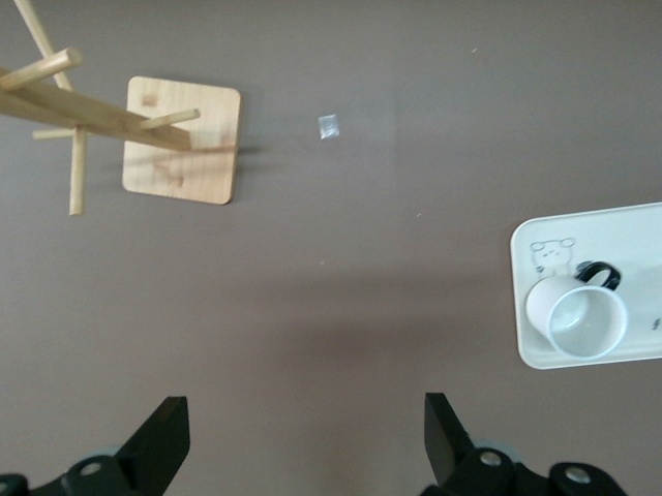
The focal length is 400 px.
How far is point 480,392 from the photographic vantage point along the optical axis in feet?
1.94

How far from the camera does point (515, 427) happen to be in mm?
595

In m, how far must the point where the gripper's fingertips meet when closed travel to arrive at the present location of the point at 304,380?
0.47

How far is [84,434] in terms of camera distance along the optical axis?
651 mm

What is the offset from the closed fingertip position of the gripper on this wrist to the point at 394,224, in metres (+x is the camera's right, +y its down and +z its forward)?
(0.095, -0.101, 0.400)

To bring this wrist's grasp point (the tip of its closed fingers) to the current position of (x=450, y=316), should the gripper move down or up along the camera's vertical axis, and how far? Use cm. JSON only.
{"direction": "down", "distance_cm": 3.0}

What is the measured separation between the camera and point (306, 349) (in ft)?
1.97

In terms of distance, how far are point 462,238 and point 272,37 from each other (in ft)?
1.24

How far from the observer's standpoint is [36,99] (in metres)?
0.28

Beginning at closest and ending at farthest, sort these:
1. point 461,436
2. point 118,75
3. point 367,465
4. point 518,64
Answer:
point 461,436, point 518,64, point 118,75, point 367,465

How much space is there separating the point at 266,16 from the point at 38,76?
365 mm

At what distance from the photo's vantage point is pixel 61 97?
0.31 meters

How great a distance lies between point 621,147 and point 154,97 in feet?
2.09

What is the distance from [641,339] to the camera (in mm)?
561

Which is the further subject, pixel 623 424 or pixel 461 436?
pixel 623 424

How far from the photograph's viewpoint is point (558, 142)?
1.745 ft

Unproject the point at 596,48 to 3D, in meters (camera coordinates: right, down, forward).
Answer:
(0.337, -0.264, 0.512)

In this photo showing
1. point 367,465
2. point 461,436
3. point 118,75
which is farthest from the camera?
point 367,465

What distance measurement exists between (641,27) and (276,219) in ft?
1.75

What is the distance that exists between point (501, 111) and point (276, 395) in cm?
52.1

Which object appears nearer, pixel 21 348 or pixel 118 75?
pixel 118 75

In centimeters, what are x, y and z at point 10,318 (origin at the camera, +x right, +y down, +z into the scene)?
(-51.3, 10.5, 63.1)

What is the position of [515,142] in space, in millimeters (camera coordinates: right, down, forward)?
(244, -149, 536)

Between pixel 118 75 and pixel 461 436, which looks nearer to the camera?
pixel 461 436

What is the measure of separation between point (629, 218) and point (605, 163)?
0.08 m

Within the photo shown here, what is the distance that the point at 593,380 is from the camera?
576 mm

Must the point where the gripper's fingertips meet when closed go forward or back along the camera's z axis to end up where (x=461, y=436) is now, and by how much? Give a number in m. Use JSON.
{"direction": "back", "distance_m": 0.048}
